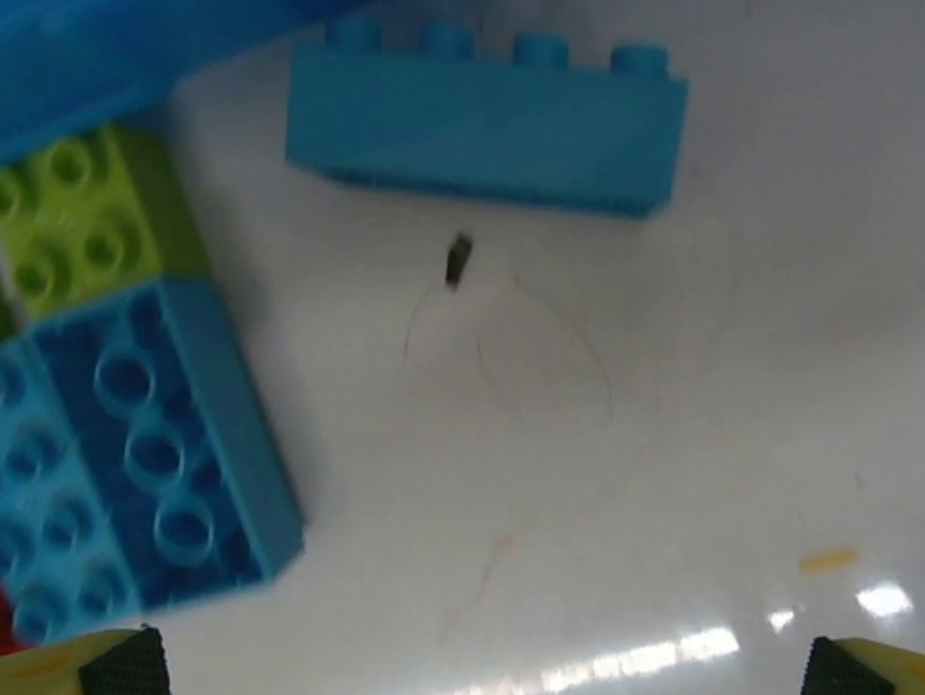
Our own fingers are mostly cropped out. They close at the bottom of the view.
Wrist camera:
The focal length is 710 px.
How distant is the long blue brick from the gripper fingertips in centimetres? Reply in plain English.
Answer:
Something like 8.4 cm.
